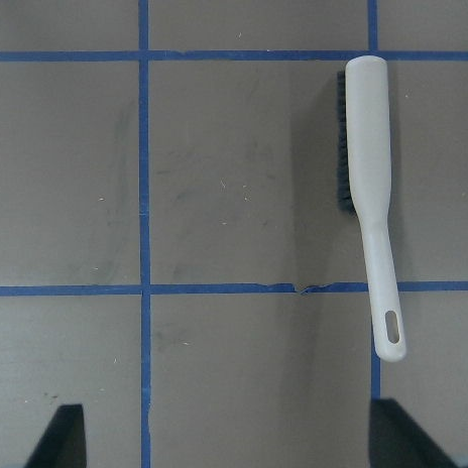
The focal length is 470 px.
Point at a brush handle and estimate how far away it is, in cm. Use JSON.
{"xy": [366, 75], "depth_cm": 42.3}
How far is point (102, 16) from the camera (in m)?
0.47
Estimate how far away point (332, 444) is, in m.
0.49
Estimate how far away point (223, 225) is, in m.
0.48
